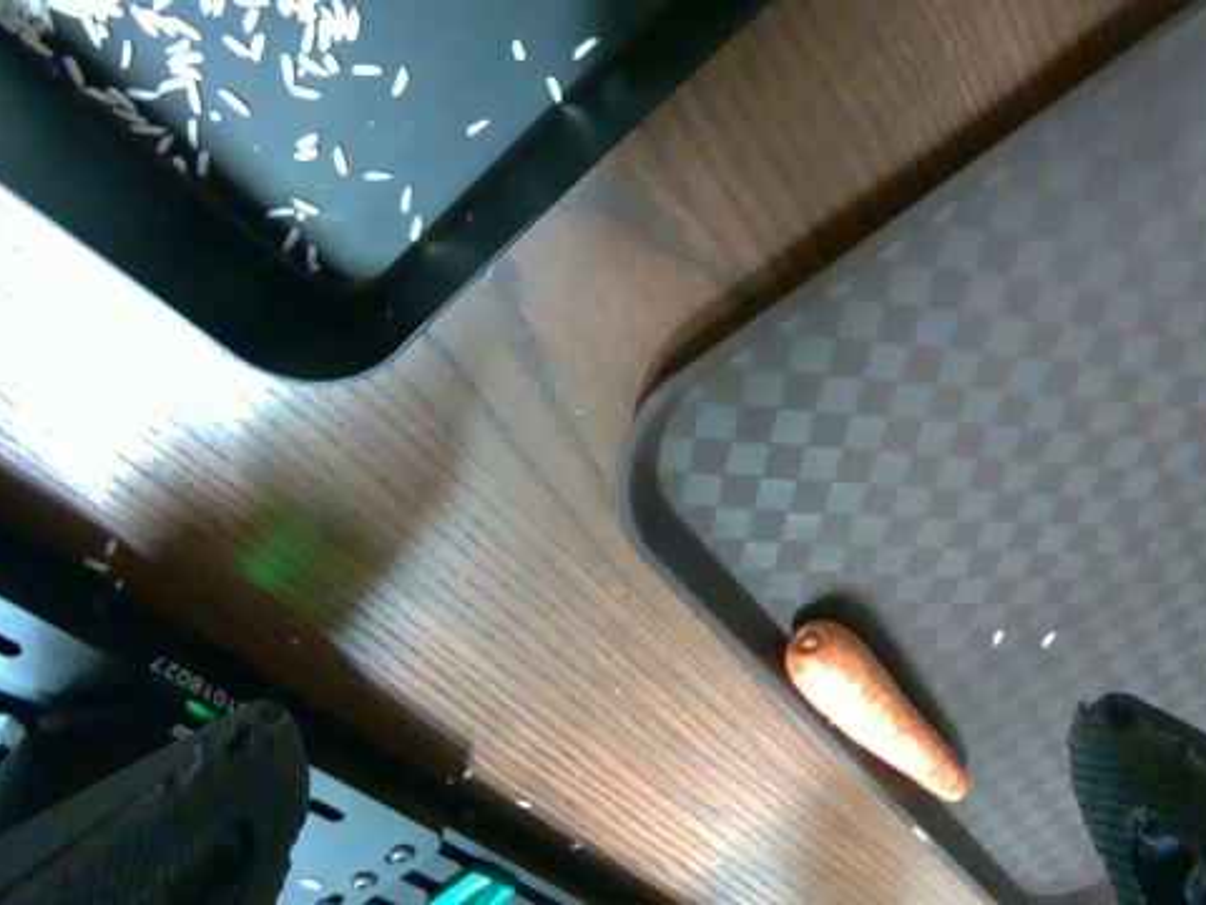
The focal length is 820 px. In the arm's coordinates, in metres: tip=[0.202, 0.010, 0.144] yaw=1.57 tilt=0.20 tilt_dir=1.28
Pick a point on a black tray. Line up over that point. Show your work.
Black tray: pixel (315, 325)
Where the gripper would land: (574, 309)
Error right in the picture ≈ -0.064 m
Error up in the picture ≈ 0.006 m
Picture right, in the arm's axes = (cos(yaw), sin(yaw)) = (cos(1.57), sin(1.57)) = (0.001, 1.000)
Picture up, in the arm's axes = (-sin(yaw), cos(yaw)) = (-1.000, 0.001)
Move = error right * picture right + error up * picture up = -0.064 * (0.001, 1.000) + 0.006 * (-1.000, 0.001) = (-0.006, -0.064) m
Target = tip + move = (0.202, 0.010) + (-0.006, -0.064) = (0.196, -0.054) m
Length of the move = sqrt((-0.006)^2 + (-0.064)^2) = 0.064 m
Lined up already (within 0.02 m)? 0.064 >= 0.02, so no
